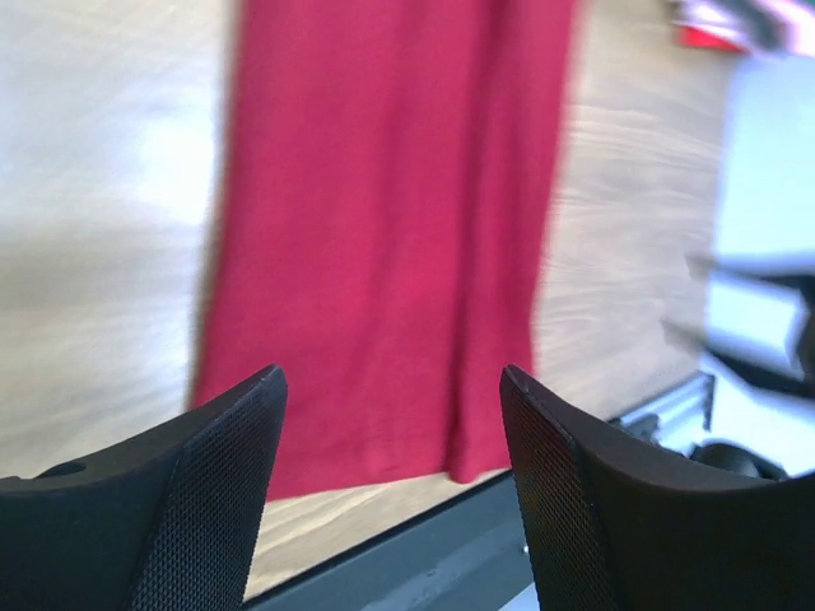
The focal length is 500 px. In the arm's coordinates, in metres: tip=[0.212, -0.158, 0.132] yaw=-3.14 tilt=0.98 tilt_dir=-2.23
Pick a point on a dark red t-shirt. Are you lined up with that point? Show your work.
Dark red t-shirt: at (395, 229)
Spot straight below the gripper: (224, 321)
Offset right in the image ~ 0.105 m
Offset up in the image ~ 0.043 m
Image right, in the arm's axes = (cos(yaw), sin(yaw)) = (cos(-3.14), sin(-3.14)) = (-1.000, -0.002)
Image up, in the arm's axes = (-sin(yaw), cos(yaw)) = (0.002, -1.000)
Move = offset right * image right + offset up * image up = 0.105 * (-1.000, -0.002) + 0.043 * (0.002, -1.000) = (-0.105, -0.043) m
Target = tip + move = (0.212, -0.158) + (-0.105, -0.043) = (0.107, -0.201) m
Distance to move = sqrt((-0.105)**2 + (-0.043)**2) = 0.113 m
Lined up (within 0.02 m)? 0.113 >= 0.02, so no
